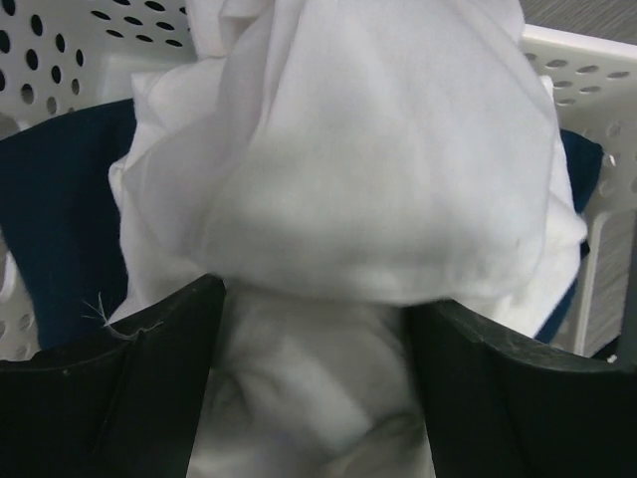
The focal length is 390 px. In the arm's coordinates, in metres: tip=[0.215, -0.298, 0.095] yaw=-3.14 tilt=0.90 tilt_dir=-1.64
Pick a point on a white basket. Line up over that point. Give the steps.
White basket: pixel (72, 54)
Where the gripper would land: (312, 285)
Error right in the image ≈ -0.115 m
Error up in the image ≈ 0.107 m
Image right, in the arm's axes = (cos(yaw), sin(yaw)) = (cos(-3.14), sin(-3.14)) = (-1.000, -0.002)
Image up, in the arm's axes = (-sin(yaw), cos(yaw)) = (0.002, -1.000)
Move = error right * image right + error up * image up = -0.115 * (-1.000, -0.002) + 0.107 * (0.002, -1.000) = (0.115, -0.107) m
Goal = tip + move = (0.215, -0.298) + (0.115, -0.107) = (0.330, -0.405) m
Distance to move = sqrt(0.115^2 + (-0.107)^2) = 0.157 m
Lined up before the move (within 0.02 m)? 0.157 >= 0.02, so no
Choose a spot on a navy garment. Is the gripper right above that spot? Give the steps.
Navy garment: pixel (58, 209)
Where the gripper would land: (312, 285)
Error right in the image ≈ -0.103 m
Error up in the image ≈ 0.028 m
Image right, in the arm's axes = (cos(yaw), sin(yaw)) = (cos(-3.14), sin(-3.14)) = (-1.000, -0.002)
Image up, in the arm's axes = (-sin(yaw), cos(yaw)) = (0.002, -1.000)
Move = error right * image right + error up * image up = -0.103 * (-1.000, -0.002) + 0.028 * (0.002, -1.000) = (0.103, -0.028) m
Goal = tip + move = (0.215, -0.298) + (0.103, -0.028) = (0.318, -0.326) m
Distance to move = sqrt(0.103^2 + (-0.028)^2) = 0.107 m
Lined up (within 0.02 m)? 0.107 >= 0.02, so no
